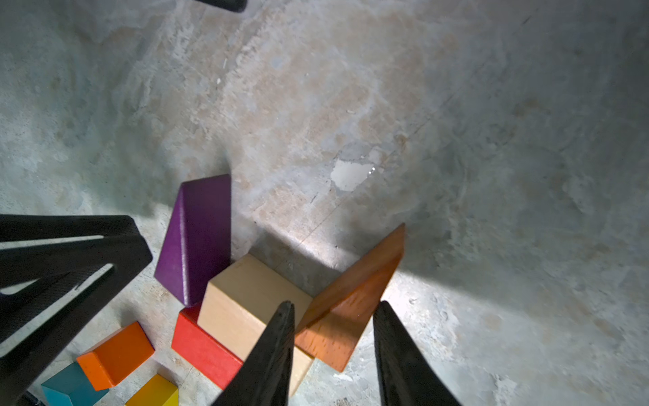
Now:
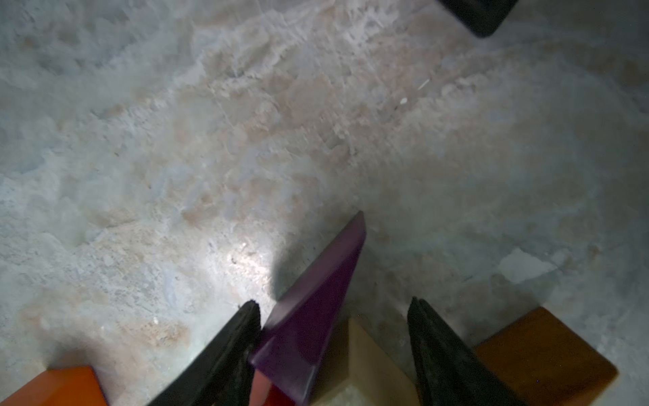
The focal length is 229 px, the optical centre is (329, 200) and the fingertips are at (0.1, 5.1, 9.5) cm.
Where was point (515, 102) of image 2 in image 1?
[284, 44]
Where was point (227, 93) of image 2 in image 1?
[136, 122]
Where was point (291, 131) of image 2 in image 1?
[171, 131]
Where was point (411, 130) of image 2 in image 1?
[230, 99]
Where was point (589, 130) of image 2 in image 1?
[347, 37]
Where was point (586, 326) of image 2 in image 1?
[430, 213]
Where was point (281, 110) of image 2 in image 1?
[162, 120]
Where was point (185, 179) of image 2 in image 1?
[137, 185]
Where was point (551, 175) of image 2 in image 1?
[335, 87]
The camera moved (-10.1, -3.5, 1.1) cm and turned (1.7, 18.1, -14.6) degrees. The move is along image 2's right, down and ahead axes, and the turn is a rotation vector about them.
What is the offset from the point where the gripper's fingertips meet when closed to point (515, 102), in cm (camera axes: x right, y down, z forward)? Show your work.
Same point in image 1: (284, 44)
Lens distortion: small
Without the rotation = (284, 44) rotated by (-1.7, -18.1, 14.6) degrees = (249, 24)
Disparity in x = 249 - 515 = -266 px
Pixels from centre = 249 - 329 = -80 px
Depth = (focal length * move right - pixels from centre * move ahead) / disparity = (229 * (-10.1) - (-80) * 1.1) / (-266) = (-2312.9 - (-88)) / (-266) = -2224.9 / (-266) = 8.4 cm
Right of the camera ≈ 6.8 cm
Down from the camera ≈ -3.4 cm
From the fingertips = (right, down, depth) - fingertips = (6.8, -3.4, 8.4) - (0.1, 5.1, 9.5) = (6.7, -8.5, -1.1) cm
Would the fingertips close on that exact spot? no
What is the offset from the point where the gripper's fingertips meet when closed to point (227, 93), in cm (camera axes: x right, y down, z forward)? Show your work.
Same point in image 1: (136, 122)
Lens distortion: small
Without the rotation = (136, 122) rotated by (-1.7, -18.1, 14.6) degrees = (9, 24)
Disparity in x = 9 - 227 = -218 px
Pixels from centre = 9 - 329 = -320 px
Depth = (focal length * move right - pixels from centre * move ahead) / disparity = (229 * (-10.1) - (-320) * 1.1) / (-218) = (-2312.9 - (-352)) / (-218) = -1960.9 / (-218) = 9.0 cm
Right of the camera ≈ -4.0 cm
Down from the camera ≈ -3.9 cm
From the fingertips = (right, down, depth) - fingertips = (-4.0, -3.9, 9.0) - (0.1, 5.1, 9.5) = (-4.1, -9.0, -0.5) cm
Would the fingertips close on that exact spot? no
